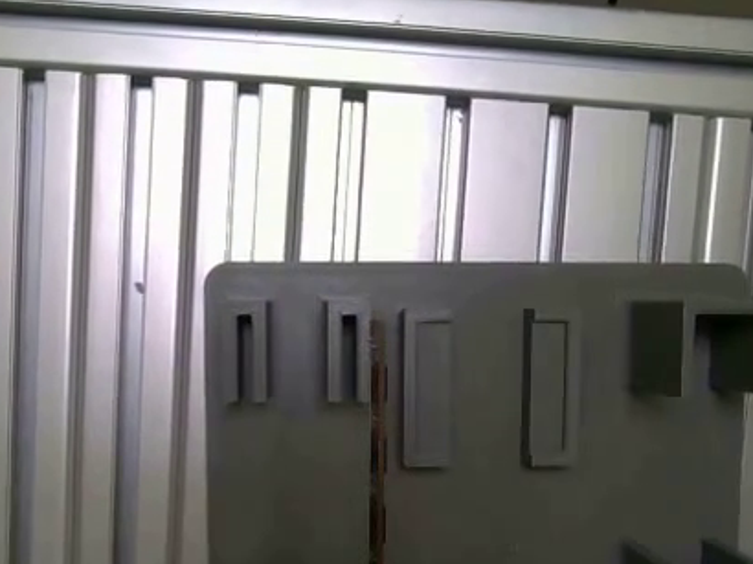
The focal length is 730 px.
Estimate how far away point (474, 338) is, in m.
0.269
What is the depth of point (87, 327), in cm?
27.3
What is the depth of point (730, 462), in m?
0.280
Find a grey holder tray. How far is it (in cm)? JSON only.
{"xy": [564, 399], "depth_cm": 26.6}
